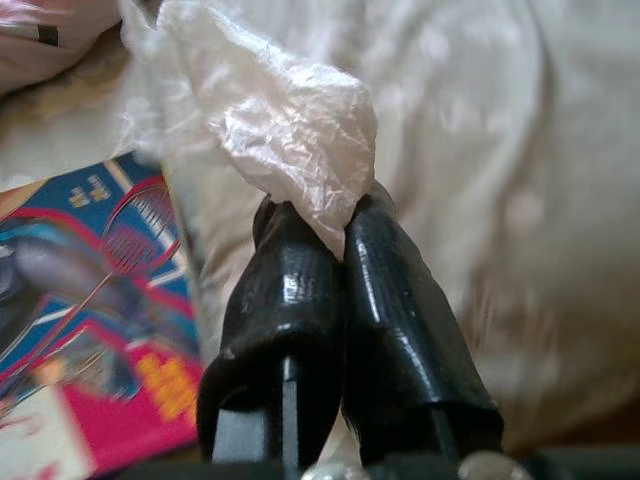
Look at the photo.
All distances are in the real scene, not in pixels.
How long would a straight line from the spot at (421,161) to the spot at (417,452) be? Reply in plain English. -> The estimated distance from the spot at (417,452) to the spot at (421,161) is 17.7 centimetres.
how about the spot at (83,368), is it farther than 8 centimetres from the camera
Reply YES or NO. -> YES
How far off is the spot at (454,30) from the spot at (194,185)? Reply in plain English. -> Straight-line distance, the spot at (194,185) to the spot at (454,30): 19.6 centimetres.
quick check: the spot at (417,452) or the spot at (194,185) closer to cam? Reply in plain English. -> In the comparison between the spot at (417,452) and the spot at (194,185), the closer to the camera is the spot at (417,452).
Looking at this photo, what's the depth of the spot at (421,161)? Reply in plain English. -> Seen from the camera, the spot at (421,161) lies at a depth of 21.8 centimetres.
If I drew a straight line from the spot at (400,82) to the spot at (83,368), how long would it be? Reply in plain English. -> The direct distance between the spot at (400,82) and the spot at (83,368) works out to 22.1 centimetres.
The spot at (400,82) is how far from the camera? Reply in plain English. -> The spot at (400,82) has a depth from the camera of 24.4 centimetres.
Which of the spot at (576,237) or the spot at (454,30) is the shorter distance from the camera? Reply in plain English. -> Comparing the spot at (576,237) and the spot at (454,30), the smaller distance from the camera belongs to the spot at (576,237).
